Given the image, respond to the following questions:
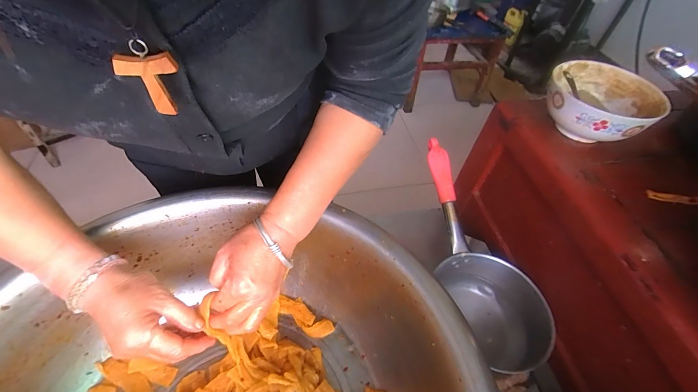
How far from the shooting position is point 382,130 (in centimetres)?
36.7

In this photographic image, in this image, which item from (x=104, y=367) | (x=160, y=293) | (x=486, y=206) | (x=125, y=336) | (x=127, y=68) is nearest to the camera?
(x=127, y=68)

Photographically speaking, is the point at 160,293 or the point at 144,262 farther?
the point at 144,262

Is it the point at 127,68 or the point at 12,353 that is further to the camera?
the point at 12,353

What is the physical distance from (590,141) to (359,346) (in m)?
0.427

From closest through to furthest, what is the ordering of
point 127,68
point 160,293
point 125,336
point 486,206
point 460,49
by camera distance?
point 127,68, point 125,336, point 160,293, point 486,206, point 460,49

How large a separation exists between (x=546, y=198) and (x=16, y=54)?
1.689ft

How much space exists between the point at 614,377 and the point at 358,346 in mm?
304

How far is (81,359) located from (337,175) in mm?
409

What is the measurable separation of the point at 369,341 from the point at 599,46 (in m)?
2.372

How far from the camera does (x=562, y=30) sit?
1.831 m

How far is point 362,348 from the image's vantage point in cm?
46.1

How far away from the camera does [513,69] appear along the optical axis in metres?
2.101

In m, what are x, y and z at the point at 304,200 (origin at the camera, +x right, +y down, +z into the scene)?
(-0.051, 0.005, 0.361)

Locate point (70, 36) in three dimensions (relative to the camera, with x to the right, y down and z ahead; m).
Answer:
(-0.158, -0.090, 0.181)

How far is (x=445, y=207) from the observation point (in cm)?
50.9

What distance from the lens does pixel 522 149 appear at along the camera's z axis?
459 mm

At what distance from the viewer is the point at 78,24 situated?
0.582 ft

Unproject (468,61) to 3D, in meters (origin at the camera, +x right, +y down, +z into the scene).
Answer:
(0.649, -0.727, 1.729)

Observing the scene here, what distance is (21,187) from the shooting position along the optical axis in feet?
1.013

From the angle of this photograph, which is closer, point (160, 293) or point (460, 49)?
point (160, 293)

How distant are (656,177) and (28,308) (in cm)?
76.6

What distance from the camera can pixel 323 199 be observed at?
14.67 inches
